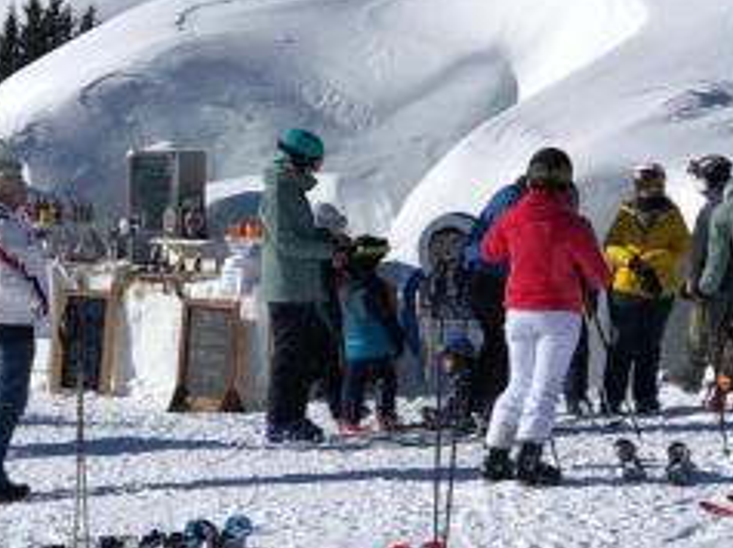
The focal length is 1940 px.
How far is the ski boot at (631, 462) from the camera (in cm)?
872.7
